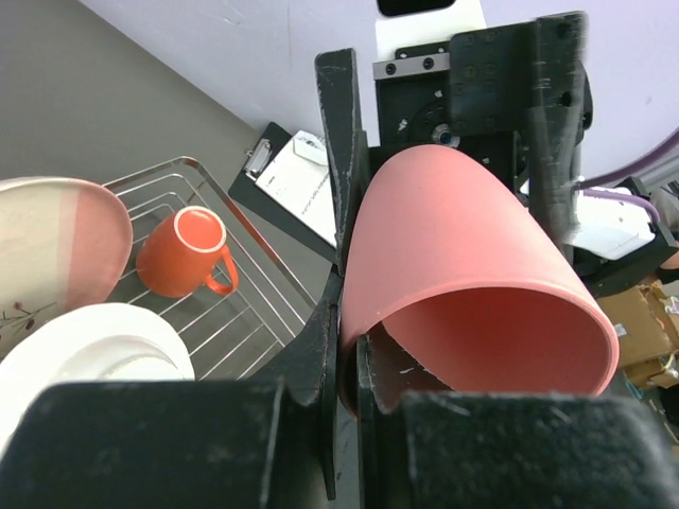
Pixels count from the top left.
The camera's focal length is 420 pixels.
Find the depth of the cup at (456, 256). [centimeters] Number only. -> 10.4
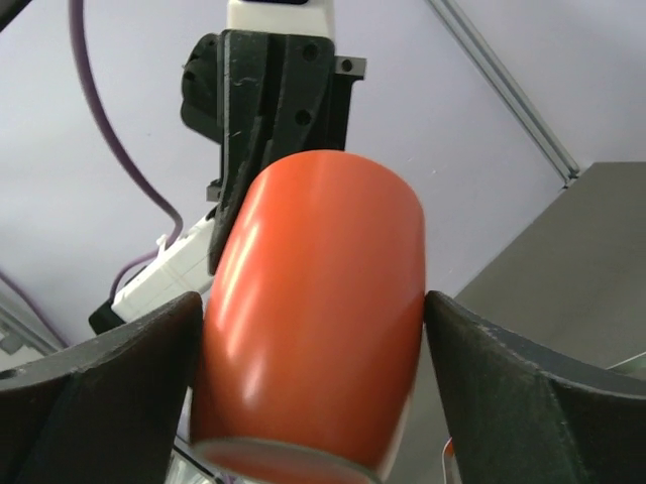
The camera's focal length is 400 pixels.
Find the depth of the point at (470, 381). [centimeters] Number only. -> 10.4
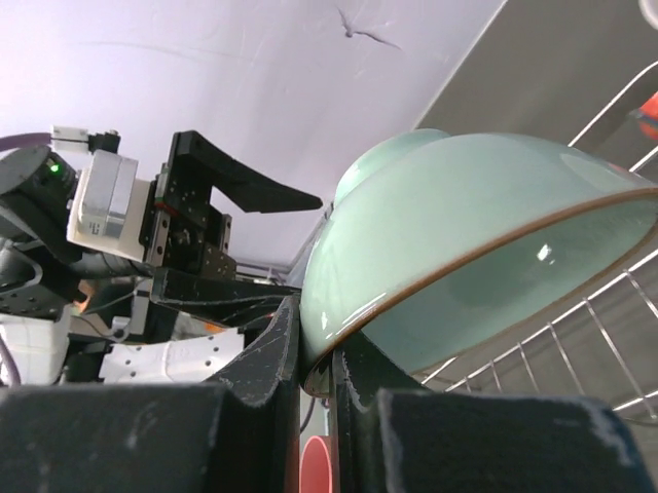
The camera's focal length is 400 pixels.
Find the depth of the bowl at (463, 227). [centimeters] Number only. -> 8.4
